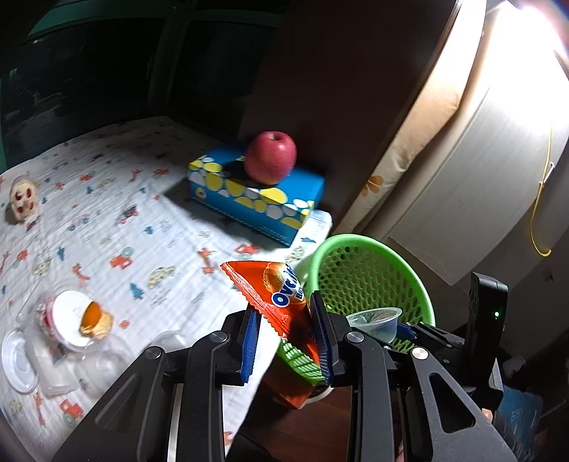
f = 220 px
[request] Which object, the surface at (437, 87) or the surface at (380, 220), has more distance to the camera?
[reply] The surface at (380, 220)
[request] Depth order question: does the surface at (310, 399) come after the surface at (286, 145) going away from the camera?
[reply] Yes
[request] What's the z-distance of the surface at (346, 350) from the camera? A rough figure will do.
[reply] 3 inches
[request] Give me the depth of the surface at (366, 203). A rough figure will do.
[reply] 30 inches
